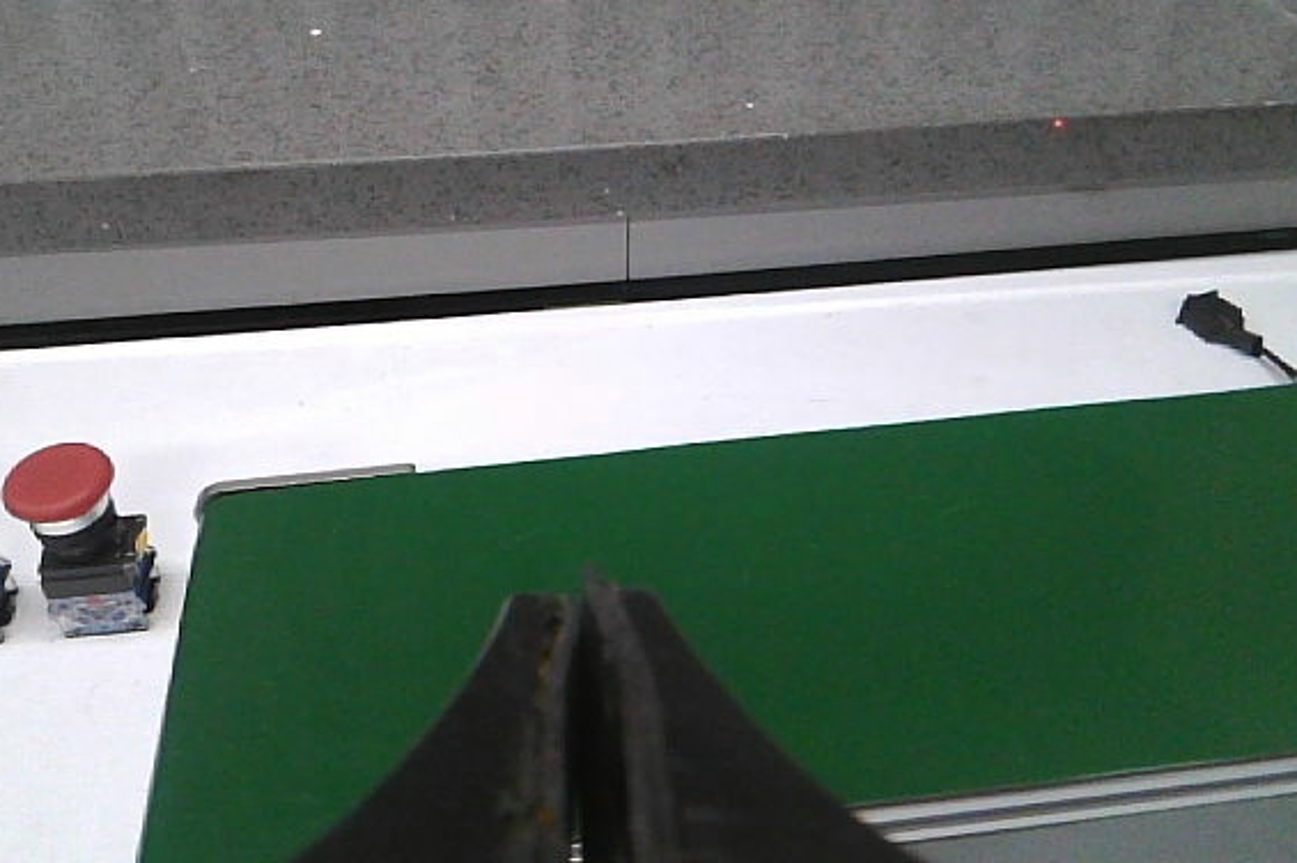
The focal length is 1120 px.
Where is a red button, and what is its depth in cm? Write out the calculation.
Location: (58, 480)
Edge pixels: (5, 483), (111, 483)
Size in pixels = 111 − 5 = 106 px
Physical size ≈ 3.7 cm
Depth = focal length × physical size ÷ size in pixels = 1120 × 3.7 ÷ 106 = 39.1 cm
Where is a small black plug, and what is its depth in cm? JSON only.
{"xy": [1210, 315], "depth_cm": 56.2}
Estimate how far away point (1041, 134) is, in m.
0.552
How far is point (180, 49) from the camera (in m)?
0.630
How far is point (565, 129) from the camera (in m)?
0.550
